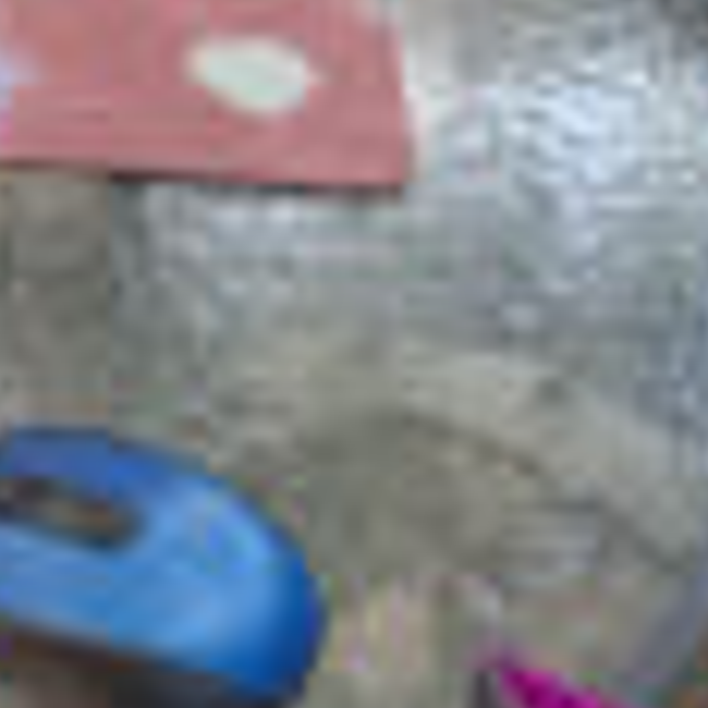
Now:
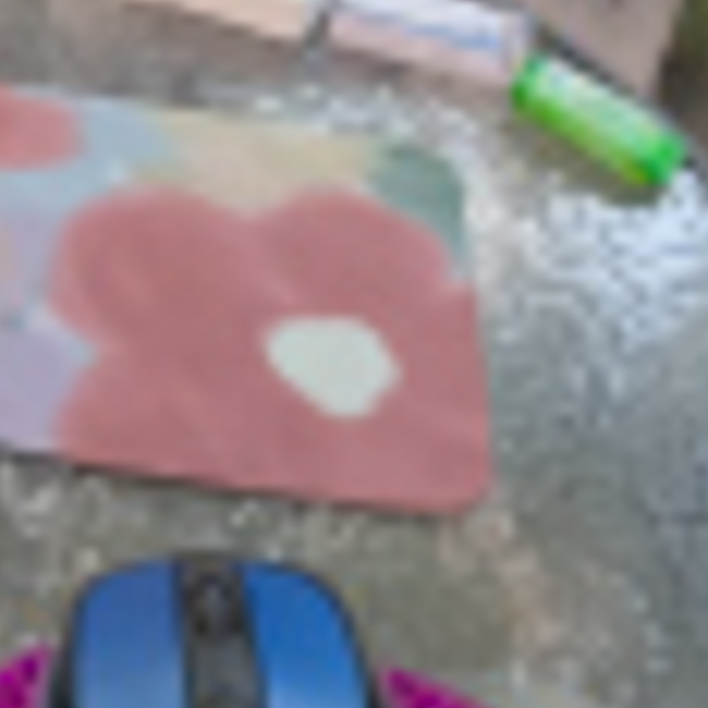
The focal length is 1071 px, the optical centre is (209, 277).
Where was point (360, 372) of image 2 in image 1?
[280, 80]
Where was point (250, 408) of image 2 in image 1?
[175, 110]
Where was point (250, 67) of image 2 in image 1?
out of view
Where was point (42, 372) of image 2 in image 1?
out of view
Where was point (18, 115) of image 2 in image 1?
out of view
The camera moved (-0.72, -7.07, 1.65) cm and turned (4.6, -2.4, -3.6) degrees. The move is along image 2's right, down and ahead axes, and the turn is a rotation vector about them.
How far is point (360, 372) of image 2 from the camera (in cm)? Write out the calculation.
Same point in image 1: (280, 80)
Lens distortion: small
With the camera's turn undone = (280, 80) rotated by (-4.6, 2.4, 3.6) degrees = (334, 173)
Parallax in y = 173 − 372 = -199 px
Pixels from centre = 173 − 277 = -104 px
Depth = (focal length × move down − pixels from centre × move ahead) ÷ parallax = (1071 × (-7.07) − (-104) × 1.65) ÷ (-199) = (-7571.97 − (-171.6)) ÷ (-199) = -7400.37 ÷ (-199) = 37.2 cm
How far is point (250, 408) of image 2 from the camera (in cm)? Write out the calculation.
Same point in image 1: (175, 110)
Lens distortion: small
With the camera's turn undone = (175, 110) rotated by (-4.6, 2.4, 3.6) degrees = (228, 197)
Parallax in y = 197 − 408 = -211 px
Pixels from centre = 197 − 277 = -80 px
Depth = (focal length × move down − pixels from centre × move ahead) ÷ parallax = (1071 × (-7.07) − (-80) × 1.65) ÷ (-211) = (-7571.97 − (-132)) ÷ (-211) = -7439.97 ÷ (-211) = 35.3 cm
